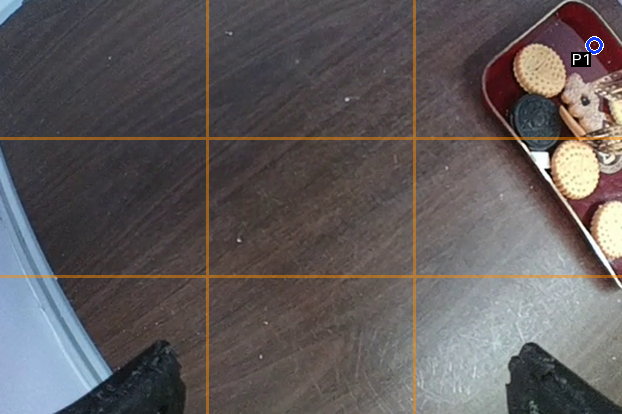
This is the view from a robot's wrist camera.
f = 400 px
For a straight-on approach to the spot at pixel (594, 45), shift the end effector 0.236 m to the right and 0.058 m up.
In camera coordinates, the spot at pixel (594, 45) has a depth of 0.319 m.
